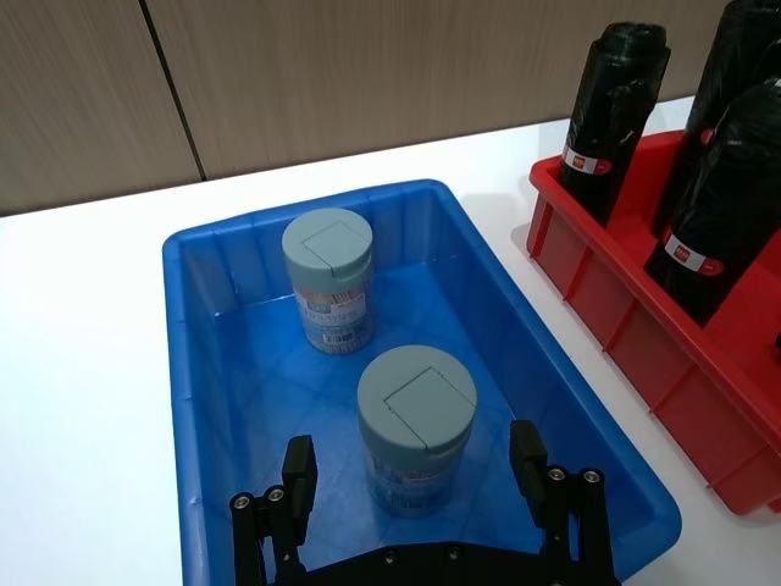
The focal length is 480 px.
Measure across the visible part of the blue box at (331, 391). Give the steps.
Actual size ≈ 17.6 cm
Edge pixels: (172, 401), (580, 376)
Apparent size = sqrt((580 - 172)^2 + (401 - 376)^2) = 409 px
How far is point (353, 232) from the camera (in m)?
0.254
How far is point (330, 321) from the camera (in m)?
0.269
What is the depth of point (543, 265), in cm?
35.8
